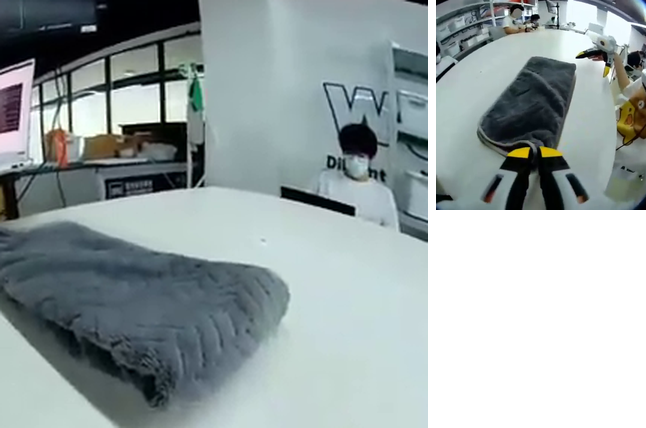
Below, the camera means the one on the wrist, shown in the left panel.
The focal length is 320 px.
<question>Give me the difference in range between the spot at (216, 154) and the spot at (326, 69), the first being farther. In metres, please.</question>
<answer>0.52</answer>
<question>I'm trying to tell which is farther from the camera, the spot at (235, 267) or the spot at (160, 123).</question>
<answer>spot at (160, 123)</answer>
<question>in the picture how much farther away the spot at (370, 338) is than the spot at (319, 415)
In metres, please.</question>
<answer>0.10</answer>
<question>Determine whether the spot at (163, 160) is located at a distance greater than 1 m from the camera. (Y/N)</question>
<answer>Y</answer>
